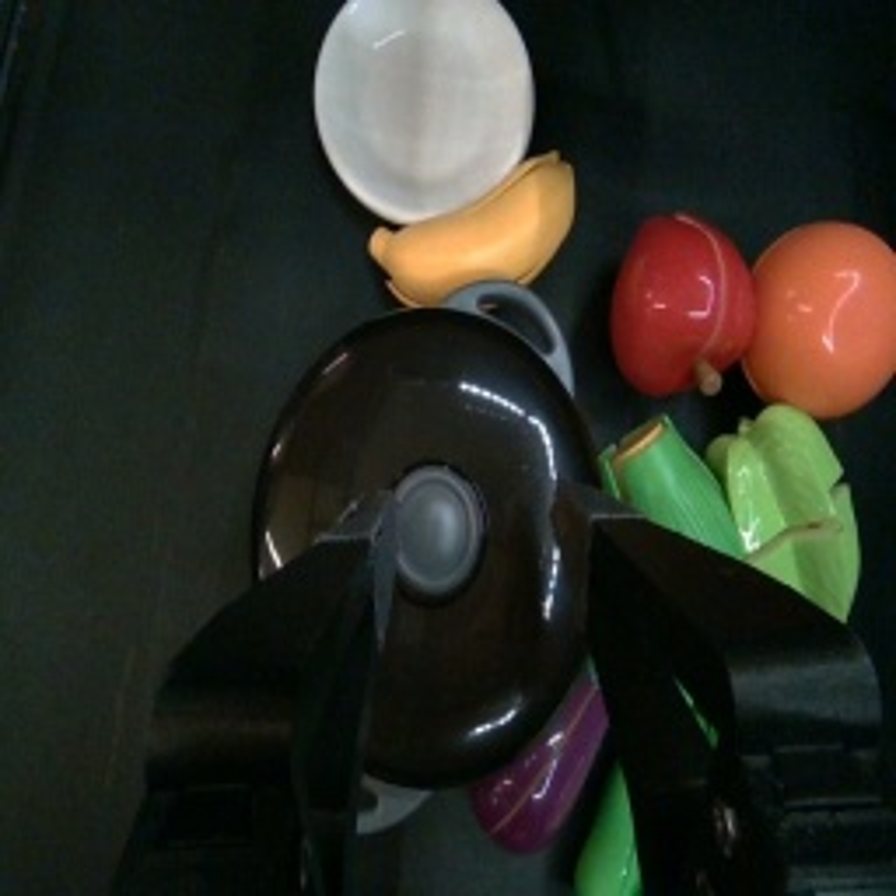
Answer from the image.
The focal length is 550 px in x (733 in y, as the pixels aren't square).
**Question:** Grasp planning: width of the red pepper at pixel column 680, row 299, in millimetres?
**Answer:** That'd be about 53 millimetres.

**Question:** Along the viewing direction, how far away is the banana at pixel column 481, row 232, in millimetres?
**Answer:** Somewhere near 222 millimetres.

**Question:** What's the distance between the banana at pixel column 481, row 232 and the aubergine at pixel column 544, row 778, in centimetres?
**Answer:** Best guess: 15.5 centimetres.

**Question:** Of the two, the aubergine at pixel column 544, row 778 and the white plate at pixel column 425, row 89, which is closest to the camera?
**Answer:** The closer one is the aubergine.

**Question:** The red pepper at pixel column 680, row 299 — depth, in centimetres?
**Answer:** Estimated at 20.4 centimetres.

